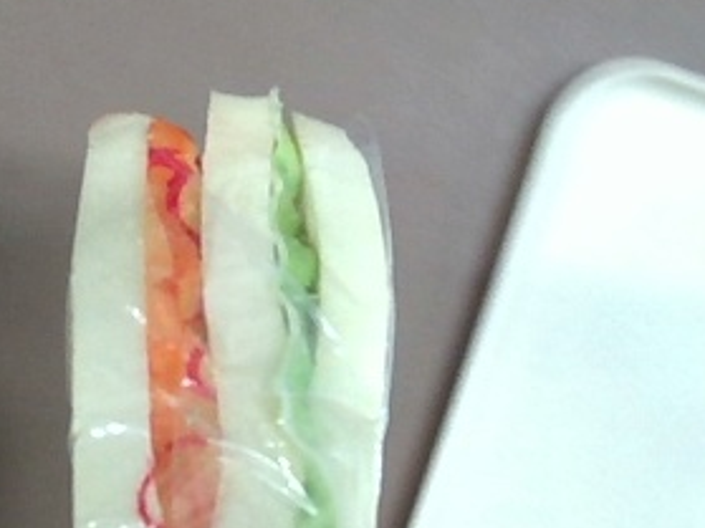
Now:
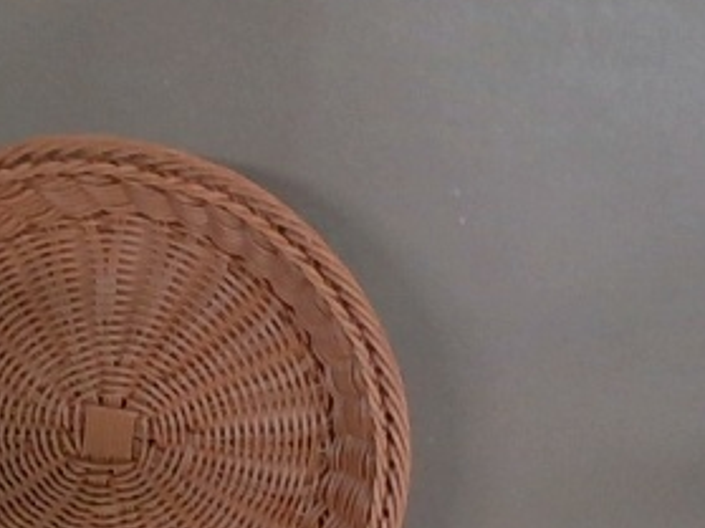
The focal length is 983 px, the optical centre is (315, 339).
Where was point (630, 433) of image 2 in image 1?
out of view
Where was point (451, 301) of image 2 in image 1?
out of view
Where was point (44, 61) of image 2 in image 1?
out of view
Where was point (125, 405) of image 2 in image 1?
out of view
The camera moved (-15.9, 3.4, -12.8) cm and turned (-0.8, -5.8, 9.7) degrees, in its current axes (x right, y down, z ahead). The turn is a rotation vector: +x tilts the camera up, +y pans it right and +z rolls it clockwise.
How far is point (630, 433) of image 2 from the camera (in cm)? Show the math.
Match in image 1: out of view, so can't triangulate
Estimated depth ≈ 51.3 cm
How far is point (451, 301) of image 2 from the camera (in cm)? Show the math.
Match in image 1: out of view, so can't triangulate
Estimated depth ≈ 49.9 cm
